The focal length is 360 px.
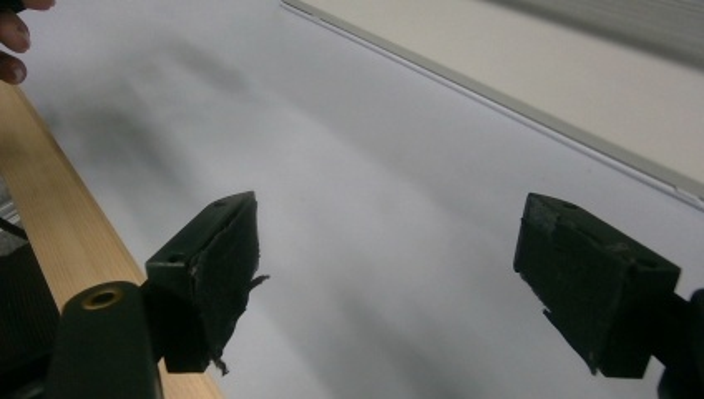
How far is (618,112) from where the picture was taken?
8.06 inches

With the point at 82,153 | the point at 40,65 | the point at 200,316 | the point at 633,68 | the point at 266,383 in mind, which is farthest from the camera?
the point at 40,65

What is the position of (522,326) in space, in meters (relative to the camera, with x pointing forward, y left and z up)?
(0.161, -0.076, -0.057)

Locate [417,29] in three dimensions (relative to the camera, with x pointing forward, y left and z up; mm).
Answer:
(272, -50, 129)

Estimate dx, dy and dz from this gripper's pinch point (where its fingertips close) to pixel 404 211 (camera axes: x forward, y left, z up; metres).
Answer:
(0.088, -0.020, -0.001)

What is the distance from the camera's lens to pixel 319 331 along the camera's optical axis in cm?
17.0

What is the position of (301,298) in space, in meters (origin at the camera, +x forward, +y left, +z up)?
(0.180, 0.025, -0.049)

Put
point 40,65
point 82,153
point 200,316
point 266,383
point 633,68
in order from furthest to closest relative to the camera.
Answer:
1. point 40,65
2. point 82,153
3. point 633,68
4. point 266,383
5. point 200,316

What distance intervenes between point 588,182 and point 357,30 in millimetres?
199

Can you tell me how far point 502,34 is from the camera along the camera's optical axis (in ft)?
0.841

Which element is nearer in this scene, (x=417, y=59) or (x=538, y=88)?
(x=538, y=88)

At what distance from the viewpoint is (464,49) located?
0.831ft

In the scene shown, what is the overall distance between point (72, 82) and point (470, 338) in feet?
1.211

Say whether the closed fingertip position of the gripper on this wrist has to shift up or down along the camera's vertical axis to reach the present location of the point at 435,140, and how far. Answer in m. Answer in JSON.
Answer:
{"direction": "up", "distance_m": 0.043}

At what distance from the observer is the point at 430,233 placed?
19.1 cm

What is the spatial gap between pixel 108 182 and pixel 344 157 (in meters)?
0.159

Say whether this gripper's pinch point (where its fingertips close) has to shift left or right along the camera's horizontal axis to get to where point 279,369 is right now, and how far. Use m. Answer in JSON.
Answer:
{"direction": "left", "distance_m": 0.041}

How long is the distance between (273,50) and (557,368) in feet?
0.947

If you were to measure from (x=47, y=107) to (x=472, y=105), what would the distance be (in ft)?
1.100

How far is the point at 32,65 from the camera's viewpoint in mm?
332

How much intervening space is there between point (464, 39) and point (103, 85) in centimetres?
29.4

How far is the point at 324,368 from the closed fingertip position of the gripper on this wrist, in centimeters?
8.7

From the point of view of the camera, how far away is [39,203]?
0.851 feet

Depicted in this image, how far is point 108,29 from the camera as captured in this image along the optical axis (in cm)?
35.4

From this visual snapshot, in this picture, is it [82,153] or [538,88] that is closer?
[538,88]

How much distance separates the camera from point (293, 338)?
0.170 meters
